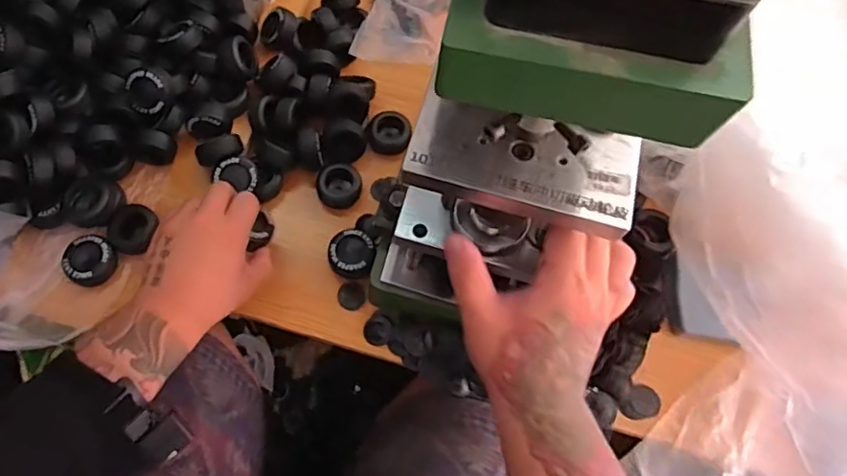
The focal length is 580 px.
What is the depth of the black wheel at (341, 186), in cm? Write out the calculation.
Opposite edges: (315, 186), (362, 186)
Actual size ≈ 5.1 cm
Apparent size = 362 - 315 = 47 px
Depth = focal length * actual size / apparent size = 580 * 5.1 / 47 = 62.9 cm
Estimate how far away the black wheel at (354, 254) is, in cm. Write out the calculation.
Opposite edges: (351, 228), (351, 279)
Actual size ≈ 5.3 cm
Apparent size = 279 - 228 = 51 px
Depth = focal length * actual size / apparent size = 580 * 5.3 / 51 = 60.3 cm
